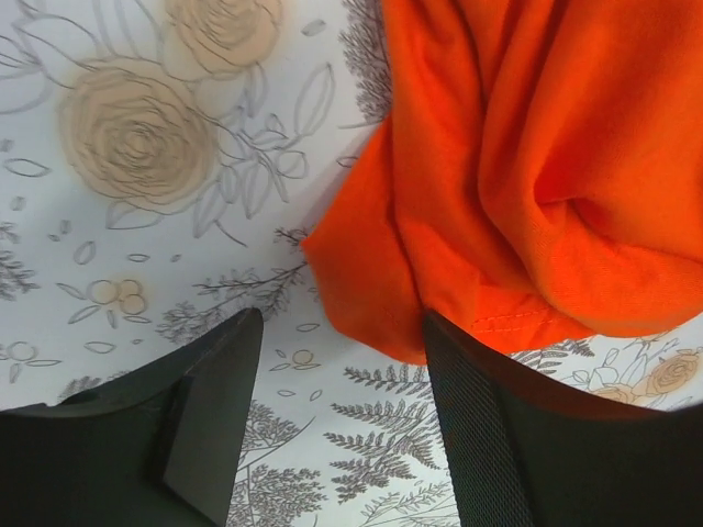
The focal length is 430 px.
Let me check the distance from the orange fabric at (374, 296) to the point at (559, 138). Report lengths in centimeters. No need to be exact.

7

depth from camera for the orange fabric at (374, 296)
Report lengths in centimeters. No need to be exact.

14

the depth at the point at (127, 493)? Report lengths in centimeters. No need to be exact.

6

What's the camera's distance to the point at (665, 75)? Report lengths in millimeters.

84

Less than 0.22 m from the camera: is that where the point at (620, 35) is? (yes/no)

Yes.

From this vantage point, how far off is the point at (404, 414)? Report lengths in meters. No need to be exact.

0.19

